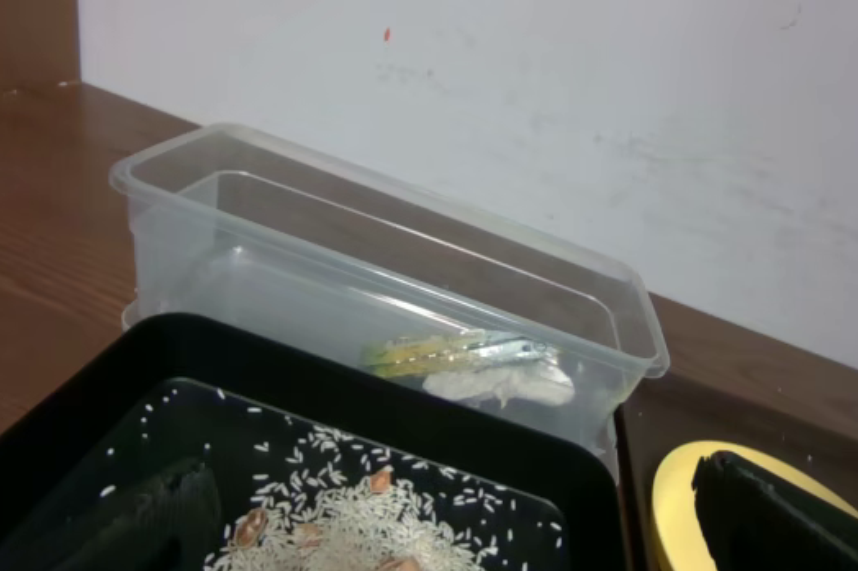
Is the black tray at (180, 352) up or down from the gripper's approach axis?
down

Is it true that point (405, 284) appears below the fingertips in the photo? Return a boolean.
false

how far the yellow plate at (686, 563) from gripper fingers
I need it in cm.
27.0 centimetres

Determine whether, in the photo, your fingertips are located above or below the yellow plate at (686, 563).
above

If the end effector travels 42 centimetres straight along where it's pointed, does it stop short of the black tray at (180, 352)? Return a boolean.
false

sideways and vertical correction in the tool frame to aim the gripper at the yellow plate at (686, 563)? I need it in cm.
13.3 centimetres right, 19.5 centimetres down

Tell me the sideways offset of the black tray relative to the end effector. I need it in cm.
14.9 centimetres left

